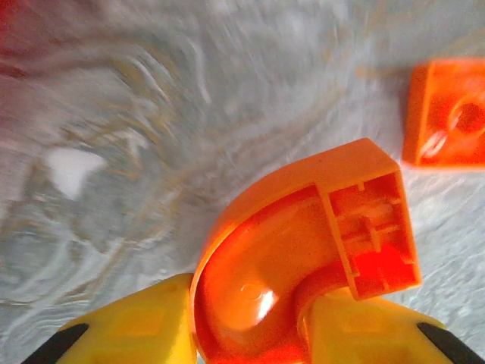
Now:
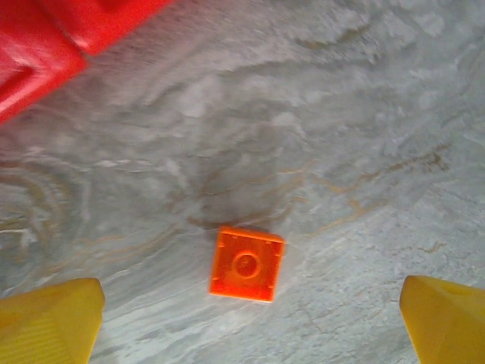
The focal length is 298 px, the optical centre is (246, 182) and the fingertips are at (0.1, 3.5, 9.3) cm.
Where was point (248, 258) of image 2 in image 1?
[468, 108]
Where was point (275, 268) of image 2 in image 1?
out of view
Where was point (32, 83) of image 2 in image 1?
out of view
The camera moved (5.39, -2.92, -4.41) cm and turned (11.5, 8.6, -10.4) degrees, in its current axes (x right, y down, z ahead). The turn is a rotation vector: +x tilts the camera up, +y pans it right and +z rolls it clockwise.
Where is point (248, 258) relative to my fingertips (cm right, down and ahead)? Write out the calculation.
In image 1: (468, 108)
Lens distortion: small
Without the rotation = (468, 108) rotated by (-11.5, -8.6, 10.4) degrees = (406, 206)
Shift in x = 406 - 248 = 158 px
Pixels from centre = 406 - 246 = 160 px
Depth = (focal length · move right - pixels from centre · move ahead) / shift = (298 · 5.39 - 160 · (-4.41)) / 158 = (1606.22 - (-705.6)) / 158 = 2311.82 / 158 = 14.6 cm
Right of the camera = (x - centre x) · depth / focal length = (248 - 246) · 14.6 / 298 = 0.1 cm
Down from the camera = (y - centre y) · depth / focal length = (258 - 182) · 14.6 / 298 = 3.7 cm
From the fingertips = (right, down, depth) - fingertips = (0.1, 3.7, 14.6) - (0.1, 3.5, 9.3) = (0.0, 0.2, 5.3) cm
Between the fingers? no
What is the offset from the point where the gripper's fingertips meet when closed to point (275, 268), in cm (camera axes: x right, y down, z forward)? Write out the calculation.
In image 1: out of view, so can't triangulate
Depth by eye ≈ 14.2 cm
Right of the camera = (x - centre x) · depth / focal length = (275 - 246) · 14.2 / 298 = 1.4 cm
Down from the camera = (y - centre y) · depth / focal length = (268 - 182) · 14.2 / 298 = 4.1 cm
From the fingertips = (right, down, depth) - fingertips = (1.4, 4.1, 14.2) - (0.1, 3.5, 9.3) = (1.3, 0.6, 4.9) cm
Between the fingers? no
